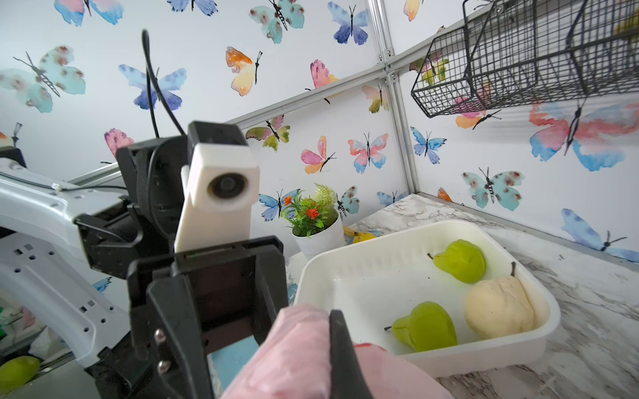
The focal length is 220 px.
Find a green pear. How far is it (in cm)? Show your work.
Position in the image: (460, 261)
Opposite edges: (452, 275), (471, 243)
Span in pixels = sqrt((471 - 452)^2 + (275 - 243)^2) = 37 px
Actual span ≈ 6.2 cm
Distance = focal length * actual span / span in pixels = 220 * 6.2 / 37 = 36.9 cm
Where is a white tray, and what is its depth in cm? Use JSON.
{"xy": [371, 279], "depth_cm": 48.2}
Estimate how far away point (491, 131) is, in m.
0.49
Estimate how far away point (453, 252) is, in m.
0.40
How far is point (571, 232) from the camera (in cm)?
42.2
